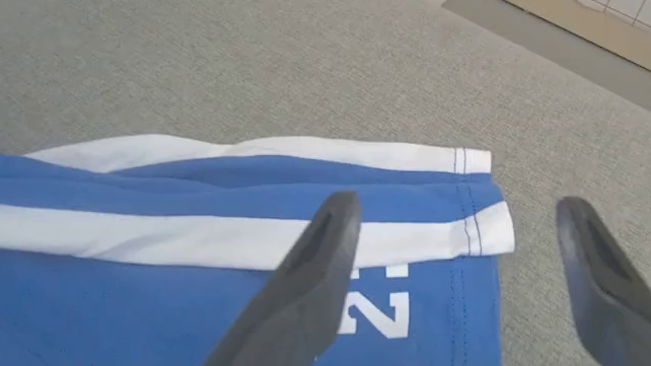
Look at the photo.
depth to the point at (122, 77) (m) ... 0.302
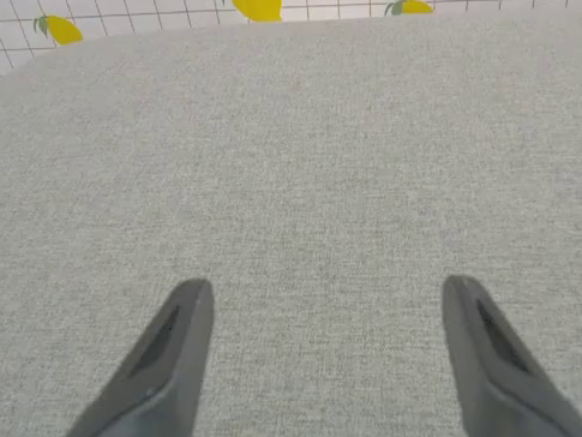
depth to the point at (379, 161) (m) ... 0.288
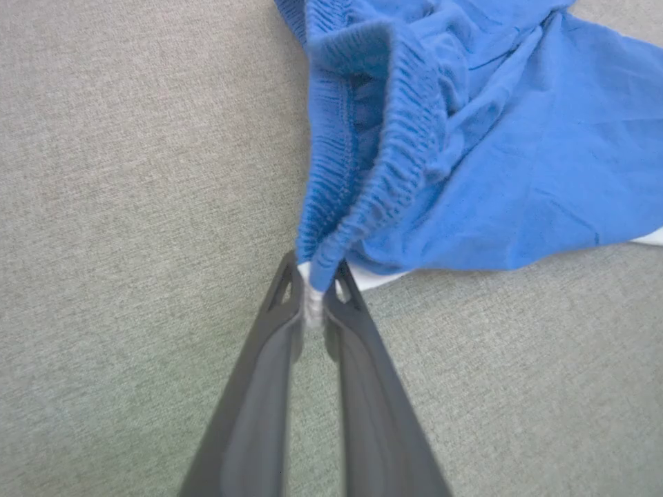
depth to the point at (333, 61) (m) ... 0.117
